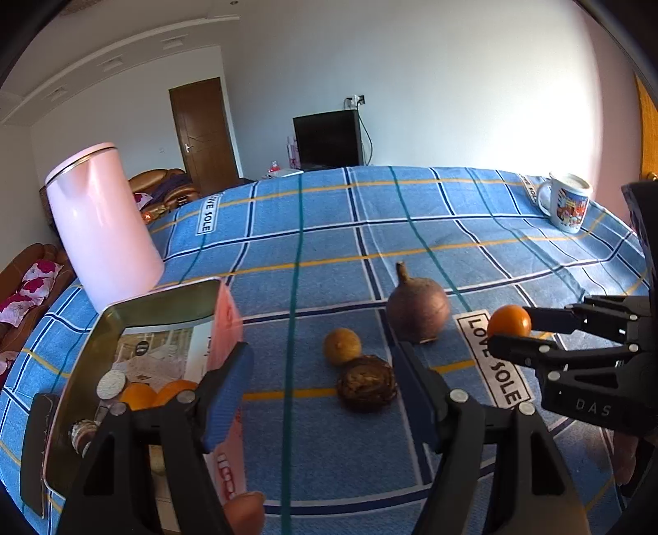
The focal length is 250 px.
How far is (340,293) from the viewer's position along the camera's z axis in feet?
0.782

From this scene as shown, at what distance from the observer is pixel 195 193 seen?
2817 millimetres

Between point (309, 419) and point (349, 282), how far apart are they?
0.143 metres

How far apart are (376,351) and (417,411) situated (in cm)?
10.3

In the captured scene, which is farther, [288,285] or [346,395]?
[288,285]

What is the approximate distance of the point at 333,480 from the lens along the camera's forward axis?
108 mm

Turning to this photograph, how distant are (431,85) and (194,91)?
151.55 inches

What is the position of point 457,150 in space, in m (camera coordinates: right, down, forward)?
(0.719, -0.695, 1.066)

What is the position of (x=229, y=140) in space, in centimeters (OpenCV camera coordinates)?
(-160.5, -244.8, 365.2)

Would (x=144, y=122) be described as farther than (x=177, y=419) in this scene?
Yes

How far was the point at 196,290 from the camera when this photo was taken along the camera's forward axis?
0.203 meters

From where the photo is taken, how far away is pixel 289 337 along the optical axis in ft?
0.664

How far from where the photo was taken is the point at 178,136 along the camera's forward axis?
3.081 metres

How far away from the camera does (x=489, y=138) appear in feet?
2.870

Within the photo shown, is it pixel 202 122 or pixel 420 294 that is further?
pixel 202 122

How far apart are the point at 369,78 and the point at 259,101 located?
74.65 inches

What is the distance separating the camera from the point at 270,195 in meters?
0.383
